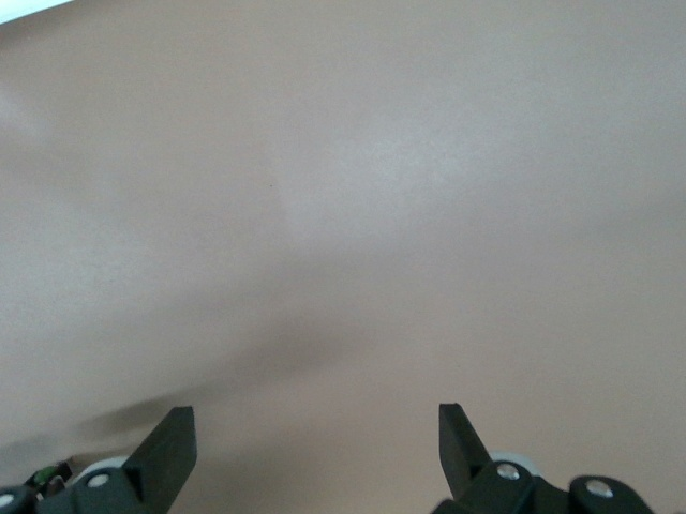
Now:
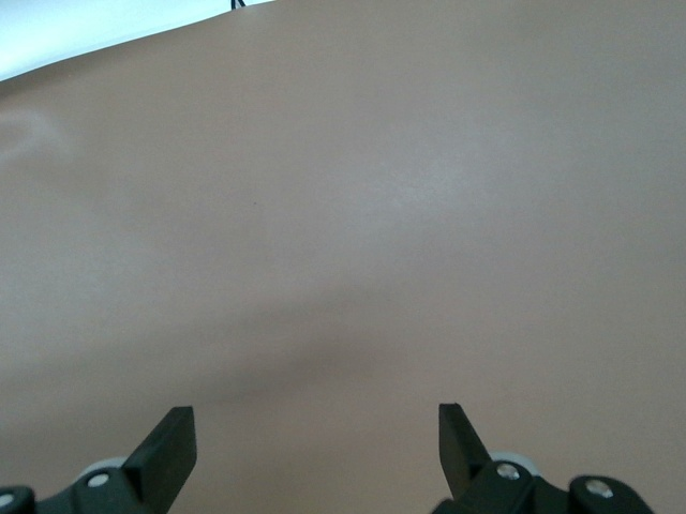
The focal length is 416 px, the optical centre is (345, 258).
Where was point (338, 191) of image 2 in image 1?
[368, 166]
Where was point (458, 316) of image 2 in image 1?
[510, 303]
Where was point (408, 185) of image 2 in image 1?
[450, 156]
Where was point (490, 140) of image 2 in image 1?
[543, 99]
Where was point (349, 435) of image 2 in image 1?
[393, 443]
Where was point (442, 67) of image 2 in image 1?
[484, 13]
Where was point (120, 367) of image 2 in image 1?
[123, 387]
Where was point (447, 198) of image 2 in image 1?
[495, 169]
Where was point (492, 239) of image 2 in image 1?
[547, 213]
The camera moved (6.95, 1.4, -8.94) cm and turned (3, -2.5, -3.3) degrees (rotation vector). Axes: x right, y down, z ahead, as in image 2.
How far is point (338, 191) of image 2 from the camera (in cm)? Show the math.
Match in image 1: (368, 166)
Lens distortion: small
Corrected for the turn = (368, 166) rotated by (-3, 2.5, 3.3) degrees = (391, 190)
Shift in x = 391 - 338 = 53 px
Pixels from centre = 391 - 345 = 46 px
Depth = (focal length × move right - pixels from centre × move ahead) / shift = (416 × 6.95 - 46 × (-8.94)) / 53 = (2891.2 - (-411.24)) / 53 = 3302.44 / 53 = 62.3 cm
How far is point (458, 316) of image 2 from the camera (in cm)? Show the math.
Match in image 1: (510, 303)
Lens distortion: small
Corrected for the turn = (510, 303) rotated by (-3, 2.5, 3.3) degrees = (529, 336)
Shift in x = 529 - 458 = 71 px
Pixels from centre = 529 - 345 = 184 px
Depth = (focal length × move right - pixels from centre × move ahead) / shift = (416 × 6.95 - 184 × (-8.94)) / 71 = (2891.2 - (-1644.96)) / 71 = 4536.16 / 71 = 63.9 cm
